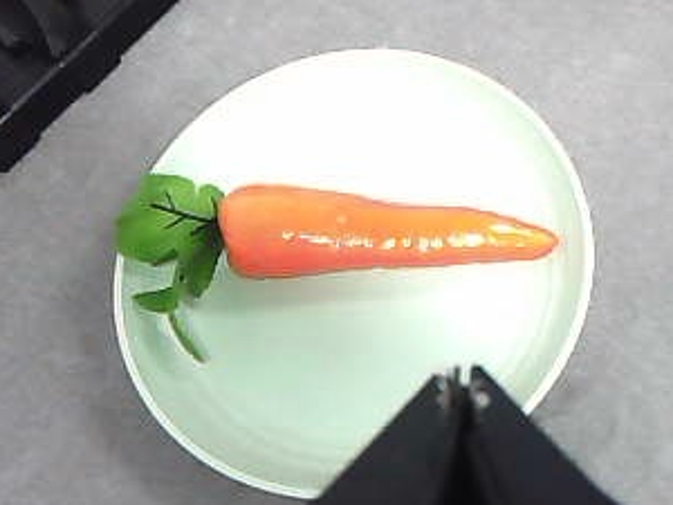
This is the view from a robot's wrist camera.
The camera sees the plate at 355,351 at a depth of 43.7 cm.
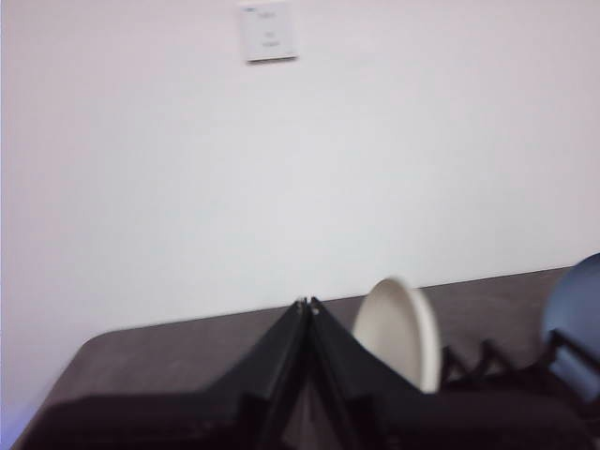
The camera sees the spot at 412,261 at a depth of 88.1 cm.
